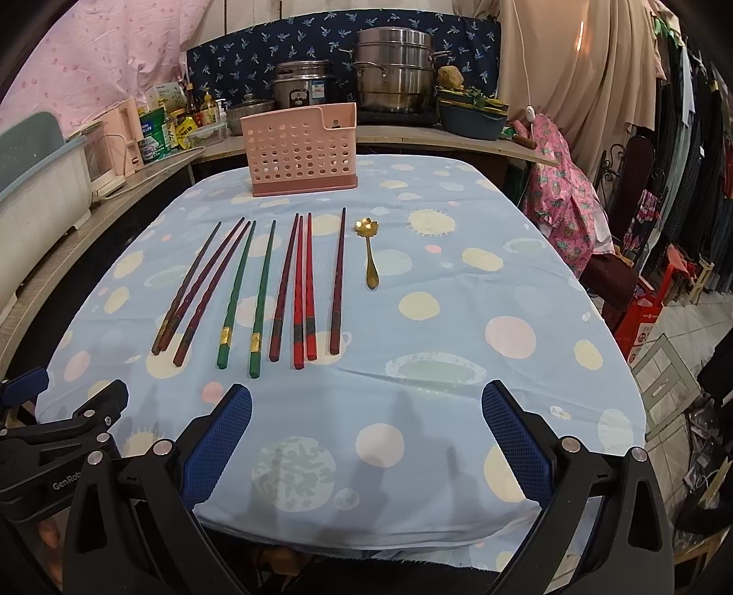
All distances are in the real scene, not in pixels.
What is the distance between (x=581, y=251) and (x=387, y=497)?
102.0 cm

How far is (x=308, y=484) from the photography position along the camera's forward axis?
0.142m

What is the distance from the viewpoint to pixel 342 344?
0.219 meters

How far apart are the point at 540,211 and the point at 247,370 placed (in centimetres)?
96.4

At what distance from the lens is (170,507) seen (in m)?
0.041

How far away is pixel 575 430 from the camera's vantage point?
153 millimetres

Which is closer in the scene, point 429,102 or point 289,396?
point 289,396

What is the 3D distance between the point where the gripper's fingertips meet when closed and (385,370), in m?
0.073

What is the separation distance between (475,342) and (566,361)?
0.087 metres

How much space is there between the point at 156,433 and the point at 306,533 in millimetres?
134

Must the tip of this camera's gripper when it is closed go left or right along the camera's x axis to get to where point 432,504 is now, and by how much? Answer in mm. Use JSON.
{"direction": "right", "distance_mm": 36}

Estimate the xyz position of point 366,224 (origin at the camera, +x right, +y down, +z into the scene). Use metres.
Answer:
(-0.002, -0.100, 0.331)

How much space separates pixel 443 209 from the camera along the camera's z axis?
38.1 centimetres

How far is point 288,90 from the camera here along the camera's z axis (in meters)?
0.758

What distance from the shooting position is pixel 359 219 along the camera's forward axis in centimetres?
35.9

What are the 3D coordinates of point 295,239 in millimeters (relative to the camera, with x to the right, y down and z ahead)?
(-88, -83, 330)

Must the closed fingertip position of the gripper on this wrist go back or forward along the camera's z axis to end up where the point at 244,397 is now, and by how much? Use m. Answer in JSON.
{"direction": "back", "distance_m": 0.025}

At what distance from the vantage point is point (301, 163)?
0.407 meters

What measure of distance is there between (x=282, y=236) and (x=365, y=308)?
165 mm

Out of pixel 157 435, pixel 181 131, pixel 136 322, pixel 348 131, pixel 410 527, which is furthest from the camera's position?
pixel 181 131

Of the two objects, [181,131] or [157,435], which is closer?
[157,435]

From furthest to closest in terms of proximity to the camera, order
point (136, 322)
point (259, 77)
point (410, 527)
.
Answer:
point (259, 77)
point (136, 322)
point (410, 527)

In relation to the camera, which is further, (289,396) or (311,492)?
(289,396)

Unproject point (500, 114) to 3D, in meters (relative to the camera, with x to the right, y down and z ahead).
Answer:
(0.402, -0.590, 0.647)

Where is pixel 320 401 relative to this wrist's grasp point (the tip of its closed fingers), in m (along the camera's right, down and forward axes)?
(-0.033, 0.027, 0.055)

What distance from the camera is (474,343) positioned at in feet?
0.707

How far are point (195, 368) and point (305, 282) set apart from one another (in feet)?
0.436
